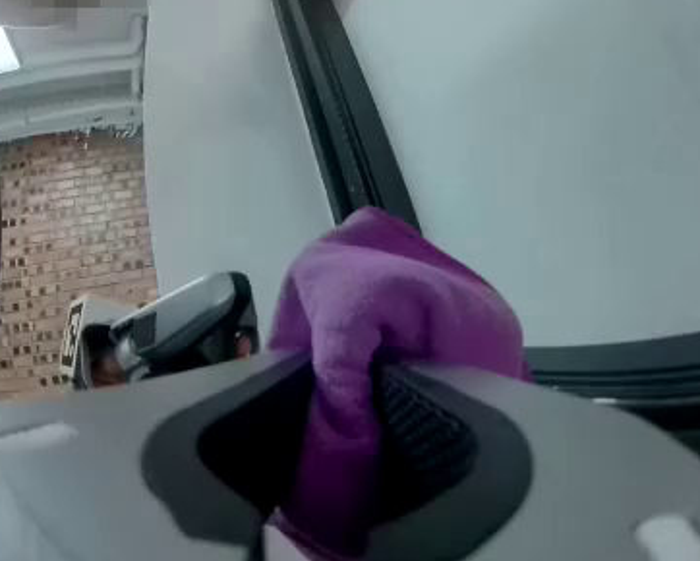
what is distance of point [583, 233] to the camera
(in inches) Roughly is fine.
10 in.

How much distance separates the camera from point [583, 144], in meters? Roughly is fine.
0.23 m.

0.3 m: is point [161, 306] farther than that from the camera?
No.

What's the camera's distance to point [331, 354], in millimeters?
100 mm.

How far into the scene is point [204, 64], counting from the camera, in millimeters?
416 mm.

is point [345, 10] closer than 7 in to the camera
No.

